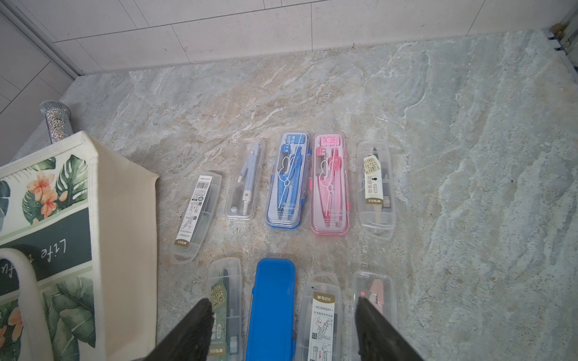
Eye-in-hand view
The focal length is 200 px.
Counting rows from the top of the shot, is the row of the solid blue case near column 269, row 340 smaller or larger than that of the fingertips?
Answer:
larger
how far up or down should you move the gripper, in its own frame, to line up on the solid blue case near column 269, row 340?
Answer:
down by 15.9 cm
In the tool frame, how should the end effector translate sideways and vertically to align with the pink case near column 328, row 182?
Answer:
right by 6.6 cm, down by 3.7 cm
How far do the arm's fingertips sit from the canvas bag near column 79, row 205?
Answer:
29.6 cm
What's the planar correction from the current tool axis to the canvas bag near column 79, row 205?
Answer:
left by 25.2 cm, down by 4.0 cm
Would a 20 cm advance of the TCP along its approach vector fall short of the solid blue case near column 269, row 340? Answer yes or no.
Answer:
no
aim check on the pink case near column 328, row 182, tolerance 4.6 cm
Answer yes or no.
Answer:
no
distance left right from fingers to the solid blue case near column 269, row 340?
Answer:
left by 1.4 cm
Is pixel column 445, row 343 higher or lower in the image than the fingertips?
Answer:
lower
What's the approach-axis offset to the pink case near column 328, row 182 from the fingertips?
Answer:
20.7 cm
